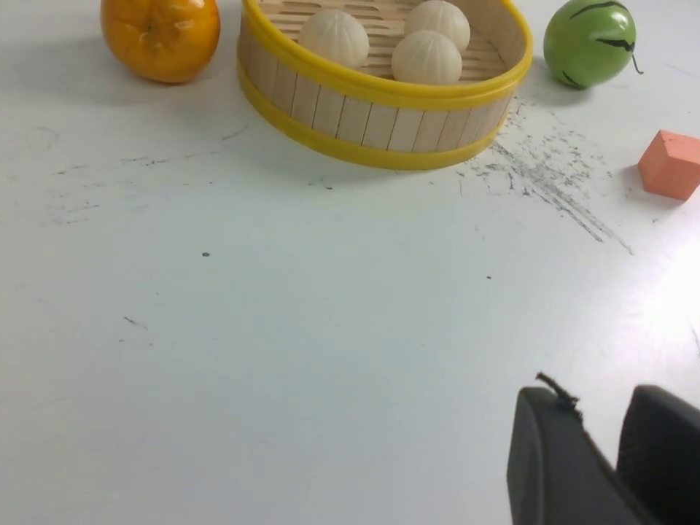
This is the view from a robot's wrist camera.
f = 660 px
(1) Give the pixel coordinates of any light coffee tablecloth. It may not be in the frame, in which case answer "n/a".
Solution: n/a
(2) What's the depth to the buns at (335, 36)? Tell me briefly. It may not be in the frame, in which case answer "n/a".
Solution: Somewhere near 467 millimeters.
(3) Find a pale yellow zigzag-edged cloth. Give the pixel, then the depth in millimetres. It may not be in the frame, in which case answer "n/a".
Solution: n/a
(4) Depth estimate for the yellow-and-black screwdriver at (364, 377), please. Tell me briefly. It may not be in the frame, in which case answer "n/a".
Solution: n/a
